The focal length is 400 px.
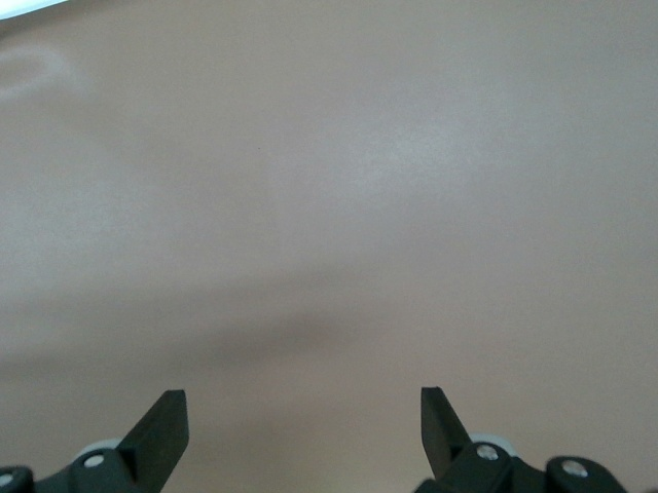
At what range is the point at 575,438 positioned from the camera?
669 mm

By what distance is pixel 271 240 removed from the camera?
0.656 metres

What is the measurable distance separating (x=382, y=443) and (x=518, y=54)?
2.197 ft

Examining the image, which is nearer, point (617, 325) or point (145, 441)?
point (145, 441)

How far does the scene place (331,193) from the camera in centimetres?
64.3

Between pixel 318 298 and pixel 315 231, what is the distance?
0.111 metres

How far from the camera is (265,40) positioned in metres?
0.619

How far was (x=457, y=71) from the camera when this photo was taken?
61.0 centimetres

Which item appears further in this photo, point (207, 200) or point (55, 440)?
point (55, 440)

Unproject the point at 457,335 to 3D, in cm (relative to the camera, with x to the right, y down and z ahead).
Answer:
(20.8, 14.5, 65.9)

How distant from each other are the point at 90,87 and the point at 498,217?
2.268ft

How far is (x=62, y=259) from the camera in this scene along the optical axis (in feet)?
2.213

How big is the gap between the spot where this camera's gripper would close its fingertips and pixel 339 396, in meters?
0.553

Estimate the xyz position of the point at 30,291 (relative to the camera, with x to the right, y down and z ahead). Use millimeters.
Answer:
(-523, 75, 684)

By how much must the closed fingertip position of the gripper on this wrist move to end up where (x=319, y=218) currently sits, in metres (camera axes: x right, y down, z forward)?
(-0.009, -0.108, 0.485)

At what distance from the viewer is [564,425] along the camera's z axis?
26.27 inches

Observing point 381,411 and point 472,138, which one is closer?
point 472,138

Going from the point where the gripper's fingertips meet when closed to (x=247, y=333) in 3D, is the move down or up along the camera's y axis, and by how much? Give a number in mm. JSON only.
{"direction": "down", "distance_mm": 85}

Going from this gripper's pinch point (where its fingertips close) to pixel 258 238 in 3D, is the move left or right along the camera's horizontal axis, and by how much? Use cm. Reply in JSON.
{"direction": "left", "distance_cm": 11.0}

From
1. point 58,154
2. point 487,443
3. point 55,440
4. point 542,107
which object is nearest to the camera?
point 487,443

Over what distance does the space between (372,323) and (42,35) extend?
71.0cm

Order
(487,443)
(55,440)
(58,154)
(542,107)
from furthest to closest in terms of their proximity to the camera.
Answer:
(55,440) → (58,154) → (542,107) → (487,443)

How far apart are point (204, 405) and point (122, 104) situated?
0.525 metres

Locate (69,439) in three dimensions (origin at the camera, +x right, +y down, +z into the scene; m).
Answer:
(-0.471, 0.344, 0.708)

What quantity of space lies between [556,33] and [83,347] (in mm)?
926

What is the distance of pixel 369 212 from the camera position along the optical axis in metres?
0.643

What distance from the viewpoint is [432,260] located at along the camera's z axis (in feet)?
2.123
